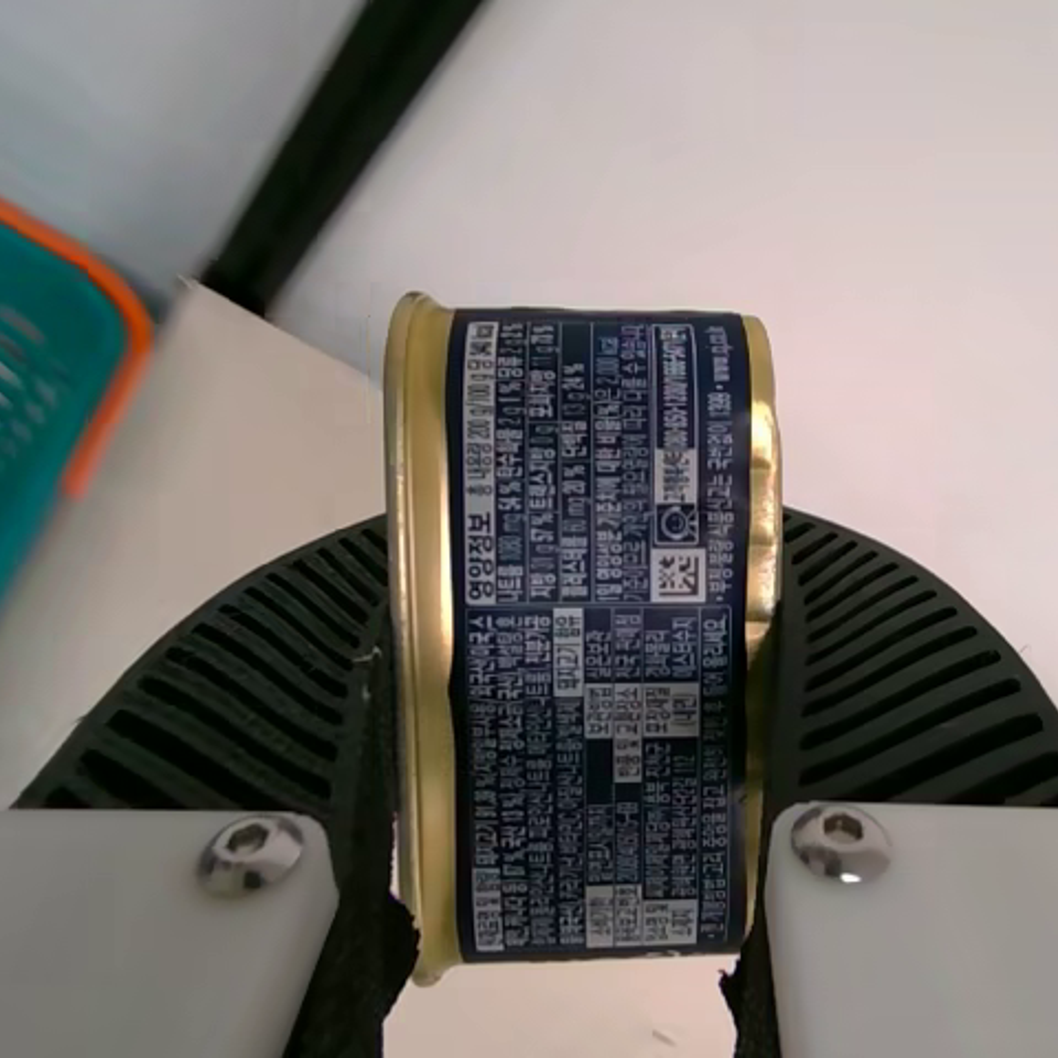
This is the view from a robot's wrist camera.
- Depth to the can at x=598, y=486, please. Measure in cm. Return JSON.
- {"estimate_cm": 10.2}
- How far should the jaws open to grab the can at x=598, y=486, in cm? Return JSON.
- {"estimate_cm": 4.5}
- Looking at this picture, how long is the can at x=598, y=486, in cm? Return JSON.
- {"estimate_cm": 8.0}
